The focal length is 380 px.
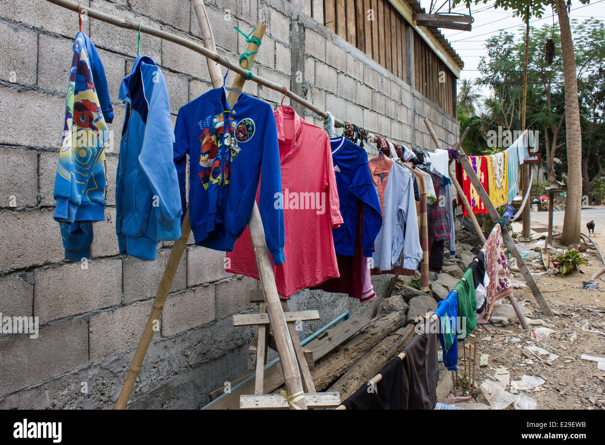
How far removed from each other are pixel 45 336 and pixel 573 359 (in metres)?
5.36

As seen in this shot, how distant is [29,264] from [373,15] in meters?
5.98

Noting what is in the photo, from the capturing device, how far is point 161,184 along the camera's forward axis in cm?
166

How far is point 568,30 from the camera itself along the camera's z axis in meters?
9.23

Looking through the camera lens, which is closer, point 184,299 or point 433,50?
point 184,299

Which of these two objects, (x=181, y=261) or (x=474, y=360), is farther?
(x=474, y=360)

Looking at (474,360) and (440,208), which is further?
(440,208)

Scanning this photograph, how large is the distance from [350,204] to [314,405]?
156cm

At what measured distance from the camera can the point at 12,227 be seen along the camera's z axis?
209 centimetres

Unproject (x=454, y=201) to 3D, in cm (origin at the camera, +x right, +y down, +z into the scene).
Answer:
(365, -50, 909)

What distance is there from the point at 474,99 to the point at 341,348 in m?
30.7

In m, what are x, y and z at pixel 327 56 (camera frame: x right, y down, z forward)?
(0.31, -2.09, 4.76)

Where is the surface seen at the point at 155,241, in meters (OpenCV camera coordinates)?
(-0.70, 0.09, 1.77)

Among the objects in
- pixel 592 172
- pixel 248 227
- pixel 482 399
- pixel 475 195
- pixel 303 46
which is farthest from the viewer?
pixel 592 172

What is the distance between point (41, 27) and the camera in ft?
7.16

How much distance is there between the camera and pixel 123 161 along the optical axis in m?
1.86

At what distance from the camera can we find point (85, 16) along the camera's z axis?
2.39 m

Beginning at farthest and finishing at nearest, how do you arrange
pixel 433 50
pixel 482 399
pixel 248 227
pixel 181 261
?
pixel 433 50
pixel 482 399
pixel 181 261
pixel 248 227

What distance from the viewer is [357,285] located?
9.81ft

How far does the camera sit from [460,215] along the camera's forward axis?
9830 millimetres

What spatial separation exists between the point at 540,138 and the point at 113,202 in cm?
2810

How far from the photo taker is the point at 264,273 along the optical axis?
1919mm
